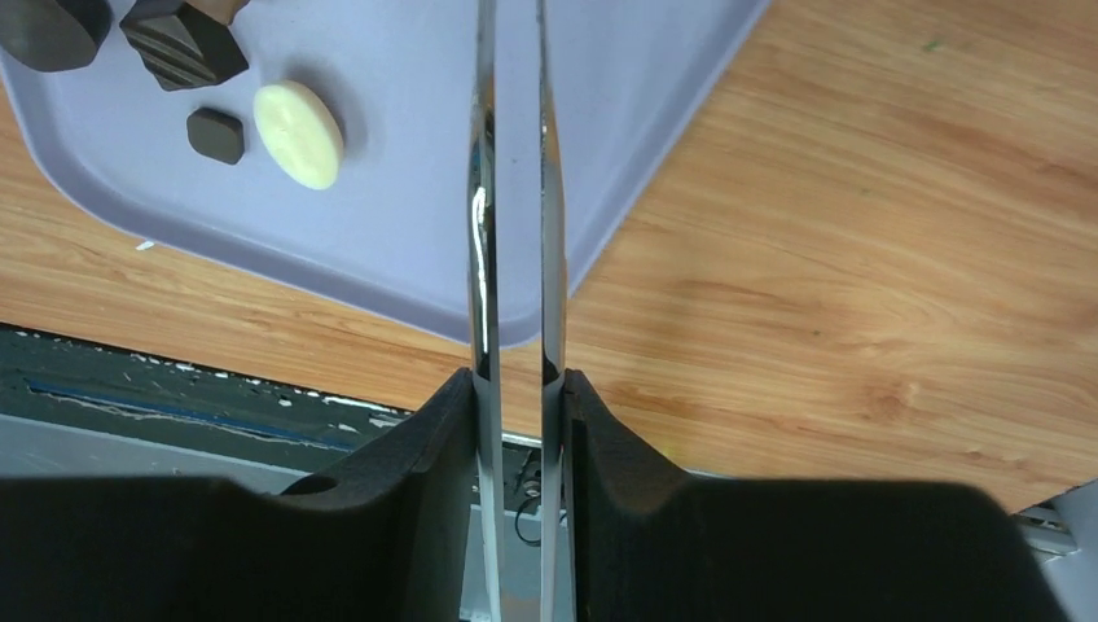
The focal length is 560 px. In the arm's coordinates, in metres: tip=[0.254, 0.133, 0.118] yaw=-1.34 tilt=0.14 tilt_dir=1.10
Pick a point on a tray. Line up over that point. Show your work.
Tray: at (360, 242)
Spot straight below the gripper: (555, 186)
Error right in the picture ~ -0.088 m
Error up in the picture ~ -0.037 m
Picture right, in the arm's axes = (cos(yaw), sin(yaw)) = (cos(-1.34), sin(-1.34)) = (0.229, -0.973)
Picture up, in the arm's axes = (-sin(yaw), cos(yaw)) = (0.973, 0.229)
Move = error right * picture right + error up * picture up = -0.088 * (0.229, -0.973) + (-0.037) * (0.973, 0.229) = (-0.056, 0.077) m
Target = tip + move = (0.254, 0.133) + (-0.056, 0.077) = (0.198, 0.210) m
Length of the move = sqrt((-0.056)**2 + 0.077**2) = 0.095 m
Already lined up (within 0.02 m)? 0.095 >= 0.02, so no
